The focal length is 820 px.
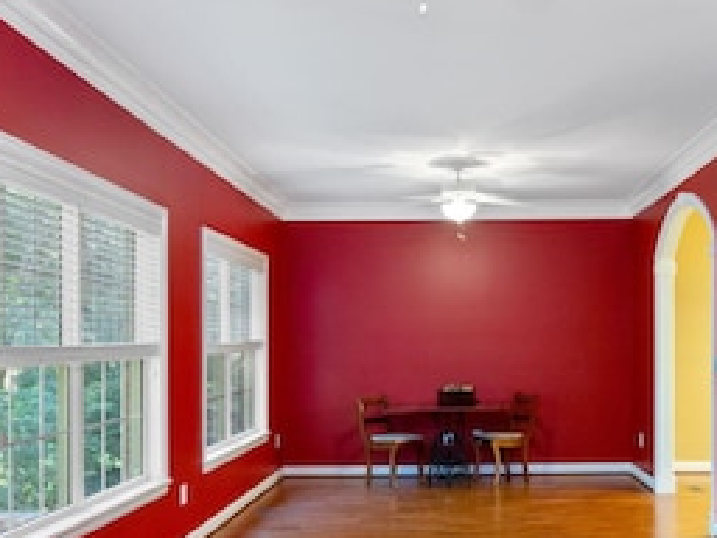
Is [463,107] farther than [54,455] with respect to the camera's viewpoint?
Yes

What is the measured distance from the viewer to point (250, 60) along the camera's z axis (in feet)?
13.5

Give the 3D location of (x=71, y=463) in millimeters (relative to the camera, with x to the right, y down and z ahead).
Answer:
(-1280, 901, 3817)

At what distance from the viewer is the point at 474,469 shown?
7617mm

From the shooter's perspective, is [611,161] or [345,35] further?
[611,161]

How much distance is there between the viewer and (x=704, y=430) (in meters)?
7.86

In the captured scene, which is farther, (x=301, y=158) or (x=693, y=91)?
(x=301, y=158)

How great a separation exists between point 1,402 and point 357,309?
499cm

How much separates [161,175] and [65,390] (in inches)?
59.7

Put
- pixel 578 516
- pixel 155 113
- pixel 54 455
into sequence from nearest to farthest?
pixel 54 455
pixel 155 113
pixel 578 516

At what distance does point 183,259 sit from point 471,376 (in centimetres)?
373

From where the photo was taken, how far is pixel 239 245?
6.47 m

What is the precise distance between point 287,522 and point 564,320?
3.52m

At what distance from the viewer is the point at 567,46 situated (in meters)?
3.75

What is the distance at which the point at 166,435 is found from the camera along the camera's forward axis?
4.75m

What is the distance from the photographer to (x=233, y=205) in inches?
253

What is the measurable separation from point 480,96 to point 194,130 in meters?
1.80

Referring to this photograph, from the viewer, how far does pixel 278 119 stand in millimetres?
5122

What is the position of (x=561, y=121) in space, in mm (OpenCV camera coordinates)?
(1258, -876, 5012)

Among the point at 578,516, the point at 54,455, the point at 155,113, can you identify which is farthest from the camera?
the point at 578,516

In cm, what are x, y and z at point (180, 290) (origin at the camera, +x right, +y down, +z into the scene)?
(-104, 15, 515)

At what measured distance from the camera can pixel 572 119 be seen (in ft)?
16.2

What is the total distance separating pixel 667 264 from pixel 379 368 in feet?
9.67
